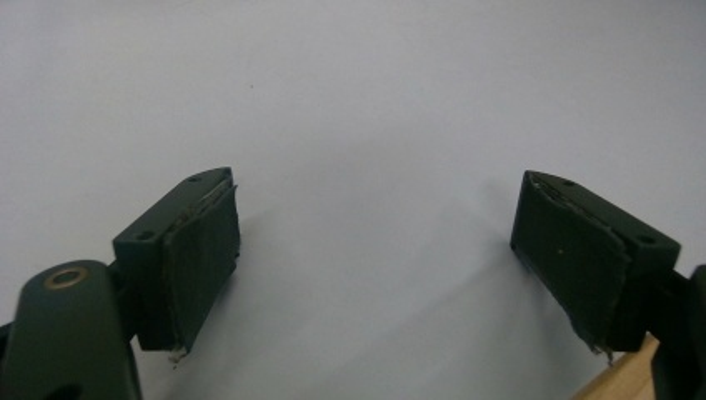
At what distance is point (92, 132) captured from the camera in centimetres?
12.8

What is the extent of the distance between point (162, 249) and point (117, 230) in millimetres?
58

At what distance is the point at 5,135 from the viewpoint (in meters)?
0.127

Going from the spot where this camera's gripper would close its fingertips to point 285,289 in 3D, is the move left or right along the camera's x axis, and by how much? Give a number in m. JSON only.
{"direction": "left", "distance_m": 0.023}

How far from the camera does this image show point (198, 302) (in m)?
0.071

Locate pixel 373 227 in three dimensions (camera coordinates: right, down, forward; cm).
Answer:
(0.6, 0.8, 10.9)

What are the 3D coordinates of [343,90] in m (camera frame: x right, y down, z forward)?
(-0.004, -0.043, 0.142)

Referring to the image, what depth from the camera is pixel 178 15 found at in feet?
0.557

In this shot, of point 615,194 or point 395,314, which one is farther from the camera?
point 615,194

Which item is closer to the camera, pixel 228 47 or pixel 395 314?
pixel 395 314

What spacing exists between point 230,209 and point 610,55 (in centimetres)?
17.3

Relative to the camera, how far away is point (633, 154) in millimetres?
127

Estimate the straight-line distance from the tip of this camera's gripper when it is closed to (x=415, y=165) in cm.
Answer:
2.3

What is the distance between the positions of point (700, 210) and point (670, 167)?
0.058 feet

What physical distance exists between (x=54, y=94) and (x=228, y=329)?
12.1cm

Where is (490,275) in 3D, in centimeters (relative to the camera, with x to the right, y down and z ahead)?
(3.8, 2.1, 10.1)

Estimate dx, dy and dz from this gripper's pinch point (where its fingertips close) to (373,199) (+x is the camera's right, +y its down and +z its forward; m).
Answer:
(0.002, 0.004, 0.007)

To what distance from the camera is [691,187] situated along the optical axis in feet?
0.393

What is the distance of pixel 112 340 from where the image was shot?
4.8 cm

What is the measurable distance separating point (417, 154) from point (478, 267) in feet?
0.144

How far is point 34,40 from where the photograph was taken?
157 mm

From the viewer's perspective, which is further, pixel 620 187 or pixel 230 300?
pixel 620 187

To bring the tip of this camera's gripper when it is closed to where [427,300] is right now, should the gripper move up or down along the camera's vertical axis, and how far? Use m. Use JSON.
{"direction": "down", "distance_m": 0.032}

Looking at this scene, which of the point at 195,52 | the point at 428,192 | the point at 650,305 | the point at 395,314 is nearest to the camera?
the point at 650,305

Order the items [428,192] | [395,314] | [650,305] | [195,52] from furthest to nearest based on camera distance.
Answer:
[195,52] > [428,192] > [395,314] > [650,305]

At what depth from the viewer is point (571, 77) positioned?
150 millimetres
